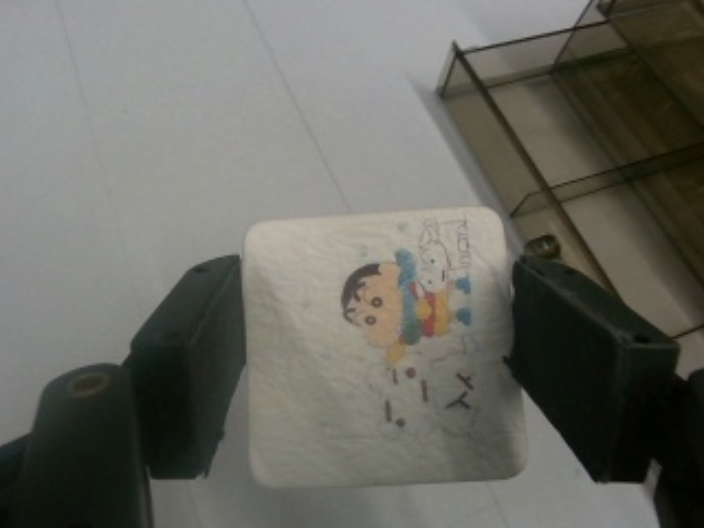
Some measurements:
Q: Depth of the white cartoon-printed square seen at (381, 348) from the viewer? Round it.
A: ~9 centimeters.
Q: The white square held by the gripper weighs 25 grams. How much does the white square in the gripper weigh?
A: 25 grams
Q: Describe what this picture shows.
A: A dark two-fingered gripper holds a white, rounded square with a cartoon print above a pale surface, with a clear brownish divided container at the upper right.
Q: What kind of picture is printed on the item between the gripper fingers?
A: A cartoon character
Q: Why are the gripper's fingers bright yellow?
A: The gripper's fingers aren't bright yellow; they are dark, close to black.
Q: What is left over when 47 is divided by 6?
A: 5
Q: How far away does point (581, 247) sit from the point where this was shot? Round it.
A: ~17 centimeters.
